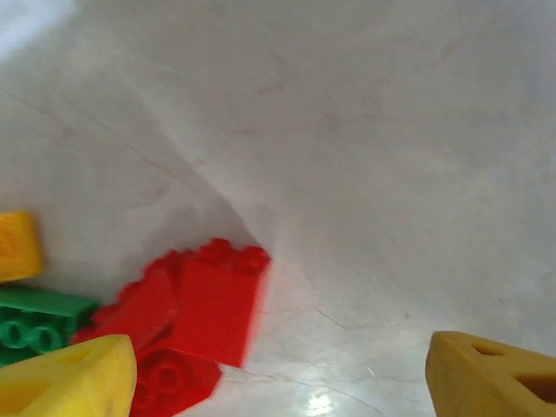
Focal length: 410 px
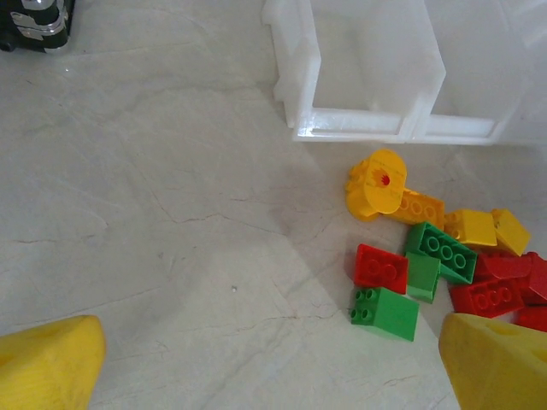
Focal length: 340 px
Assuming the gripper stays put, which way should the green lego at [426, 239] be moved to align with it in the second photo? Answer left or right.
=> left
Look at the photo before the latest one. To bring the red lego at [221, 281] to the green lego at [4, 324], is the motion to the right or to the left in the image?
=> left
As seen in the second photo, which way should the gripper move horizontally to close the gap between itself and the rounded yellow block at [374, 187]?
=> right
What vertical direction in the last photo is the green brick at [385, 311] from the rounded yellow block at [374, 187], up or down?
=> down
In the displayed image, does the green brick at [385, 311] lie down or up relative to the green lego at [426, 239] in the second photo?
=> down
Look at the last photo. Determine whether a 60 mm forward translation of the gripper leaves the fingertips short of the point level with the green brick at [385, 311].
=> yes
